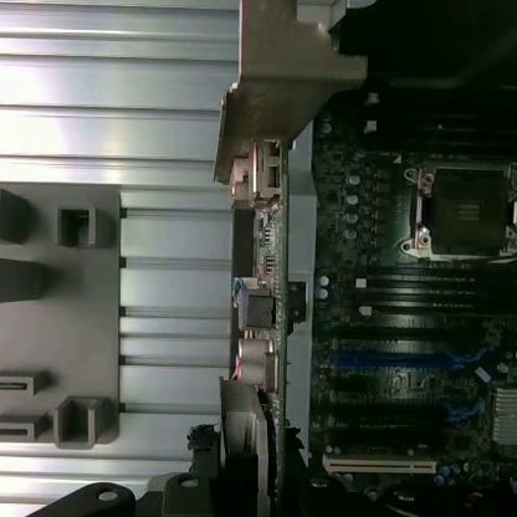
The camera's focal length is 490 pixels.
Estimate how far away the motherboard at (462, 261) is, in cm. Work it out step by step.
True span ≈ 30.5 cm
Edges: (462, 93), (462, 484)
Span in the image = 484 − 93 = 391 px
Depth = focal length × true span / span in the image = 490 × 30.5 / 391 = 38.2 cm
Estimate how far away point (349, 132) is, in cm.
36.9
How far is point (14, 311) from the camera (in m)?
0.392
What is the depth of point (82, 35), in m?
0.384
